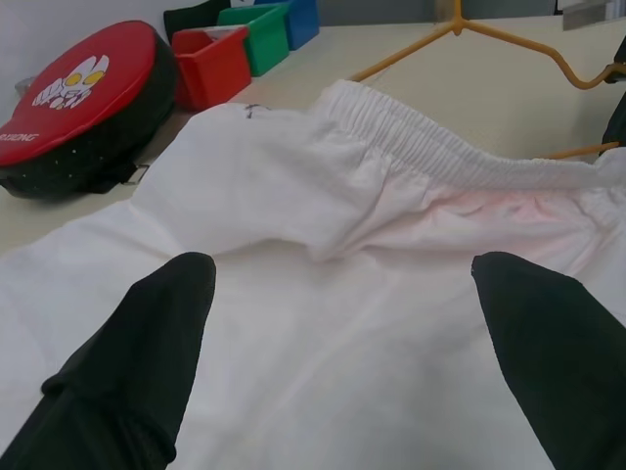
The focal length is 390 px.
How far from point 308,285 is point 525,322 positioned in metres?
0.15

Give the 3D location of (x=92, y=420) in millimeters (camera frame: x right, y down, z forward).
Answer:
(-33, 28, 58)

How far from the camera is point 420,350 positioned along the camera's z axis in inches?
7.58

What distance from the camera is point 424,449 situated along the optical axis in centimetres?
16.0

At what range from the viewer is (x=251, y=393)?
0.19 meters

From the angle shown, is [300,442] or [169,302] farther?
[300,442]

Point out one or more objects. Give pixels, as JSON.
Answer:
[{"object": "gathered elastic waistband", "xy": [461, 153]}]

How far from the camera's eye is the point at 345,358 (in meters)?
0.20

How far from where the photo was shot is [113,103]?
372 millimetres

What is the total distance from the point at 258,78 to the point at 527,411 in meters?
0.59

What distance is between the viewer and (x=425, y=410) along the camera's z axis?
0.17 m

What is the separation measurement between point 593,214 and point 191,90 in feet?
1.53

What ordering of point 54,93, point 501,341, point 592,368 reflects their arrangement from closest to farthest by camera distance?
point 592,368 < point 501,341 < point 54,93

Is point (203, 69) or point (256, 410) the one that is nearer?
point (256, 410)

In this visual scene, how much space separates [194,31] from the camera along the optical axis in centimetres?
57.2

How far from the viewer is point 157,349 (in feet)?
0.22

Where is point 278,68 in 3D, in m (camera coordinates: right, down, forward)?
(-0.055, -0.268, 0.609)

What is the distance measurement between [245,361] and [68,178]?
29.7cm
